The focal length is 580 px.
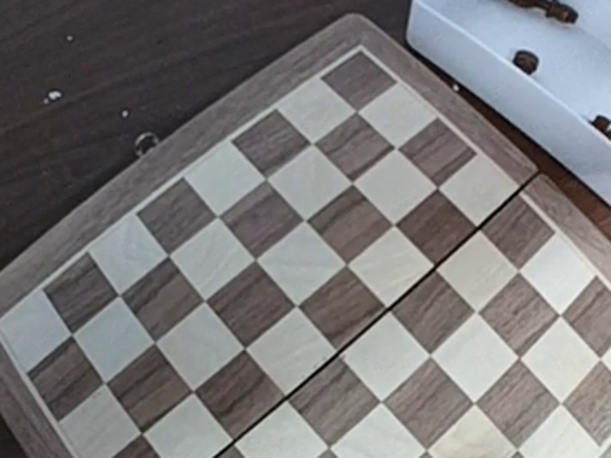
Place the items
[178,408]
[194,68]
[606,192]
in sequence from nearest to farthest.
[178,408] < [606,192] < [194,68]

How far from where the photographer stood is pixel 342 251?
0.901ft

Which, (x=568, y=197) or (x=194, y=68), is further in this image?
(x=194, y=68)

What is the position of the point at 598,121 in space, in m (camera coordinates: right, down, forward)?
(0.172, -0.065, 0.311)

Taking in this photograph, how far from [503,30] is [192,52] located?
201mm

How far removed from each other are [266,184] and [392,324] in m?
0.093

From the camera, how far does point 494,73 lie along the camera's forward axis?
12.11 inches

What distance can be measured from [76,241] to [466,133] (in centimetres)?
21.0

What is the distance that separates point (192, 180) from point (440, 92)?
14.2 cm

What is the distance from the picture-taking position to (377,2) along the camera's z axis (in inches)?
14.44

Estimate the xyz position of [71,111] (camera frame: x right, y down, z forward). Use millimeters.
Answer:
(-146, -74, 341)

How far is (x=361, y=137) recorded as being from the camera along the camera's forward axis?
0.979 feet

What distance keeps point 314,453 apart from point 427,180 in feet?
0.468

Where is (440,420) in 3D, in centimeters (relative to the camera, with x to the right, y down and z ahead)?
(6.0, 8.5, 24.4)

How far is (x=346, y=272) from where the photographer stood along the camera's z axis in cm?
27.1

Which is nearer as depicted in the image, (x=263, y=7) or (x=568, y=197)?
(x=568, y=197)

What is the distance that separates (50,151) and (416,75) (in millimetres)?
220

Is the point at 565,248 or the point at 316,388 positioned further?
the point at 565,248

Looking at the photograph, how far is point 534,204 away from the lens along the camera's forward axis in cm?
28.1

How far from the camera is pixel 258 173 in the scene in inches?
11.51

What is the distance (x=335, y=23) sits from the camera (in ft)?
1.079

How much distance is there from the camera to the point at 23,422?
24.6 centimetres

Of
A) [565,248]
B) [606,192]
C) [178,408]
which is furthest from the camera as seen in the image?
[606,192]
